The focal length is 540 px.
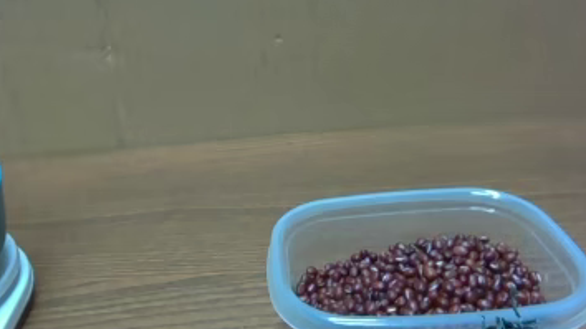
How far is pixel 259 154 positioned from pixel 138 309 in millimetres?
256

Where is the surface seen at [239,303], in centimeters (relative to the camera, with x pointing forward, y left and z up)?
(37.8, 3.8, -9.7)

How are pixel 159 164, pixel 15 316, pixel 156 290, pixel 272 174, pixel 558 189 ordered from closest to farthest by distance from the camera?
pixel 15 316
pixel 156 290
pixel 558 189
pixel 272 174
pixel 159 164

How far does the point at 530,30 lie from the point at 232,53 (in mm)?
313

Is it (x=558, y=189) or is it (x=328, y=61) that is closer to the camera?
(x=558, y=189)

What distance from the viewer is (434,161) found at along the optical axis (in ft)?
1.81

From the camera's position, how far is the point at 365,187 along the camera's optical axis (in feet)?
1.68

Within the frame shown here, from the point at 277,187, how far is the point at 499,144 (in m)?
0.23

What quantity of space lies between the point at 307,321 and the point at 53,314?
0.699 feet

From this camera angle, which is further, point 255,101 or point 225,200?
point 255,101

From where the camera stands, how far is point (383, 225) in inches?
13.98

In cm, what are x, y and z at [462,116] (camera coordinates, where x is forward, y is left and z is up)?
(64.0, -18.8, 5.5)

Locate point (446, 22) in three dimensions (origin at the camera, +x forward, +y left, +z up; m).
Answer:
(0.591, -0.158, 0.150)

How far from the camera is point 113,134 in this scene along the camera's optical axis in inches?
24.48

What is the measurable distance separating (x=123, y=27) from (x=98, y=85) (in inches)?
2.95

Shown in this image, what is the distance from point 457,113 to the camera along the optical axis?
2.092 ft

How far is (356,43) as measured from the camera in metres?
0.60

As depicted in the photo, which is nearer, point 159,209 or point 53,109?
point 159,209

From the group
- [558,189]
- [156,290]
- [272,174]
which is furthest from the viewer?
[272,174]

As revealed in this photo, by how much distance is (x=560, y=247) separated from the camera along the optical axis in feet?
1.00

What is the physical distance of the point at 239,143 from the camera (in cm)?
62.3

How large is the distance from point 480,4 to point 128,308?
0.46 m

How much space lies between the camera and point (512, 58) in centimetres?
61.3
